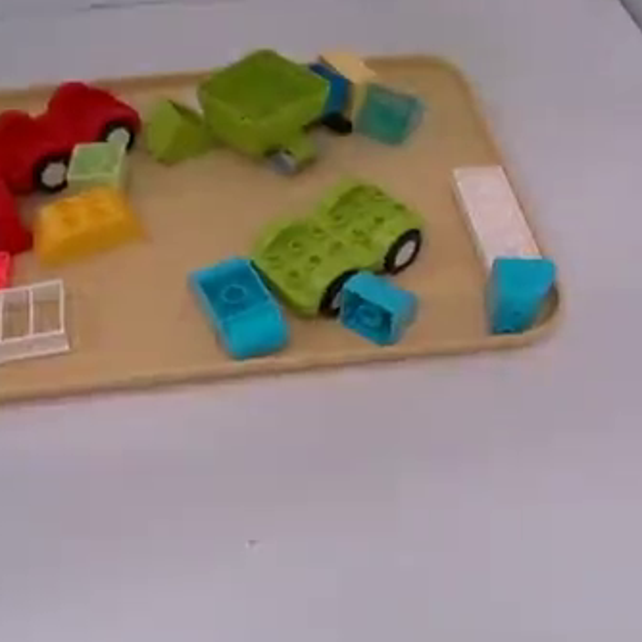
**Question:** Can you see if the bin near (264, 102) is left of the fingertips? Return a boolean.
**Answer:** True

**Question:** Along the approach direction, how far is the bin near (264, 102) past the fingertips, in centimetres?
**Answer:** 41.1 centimetres

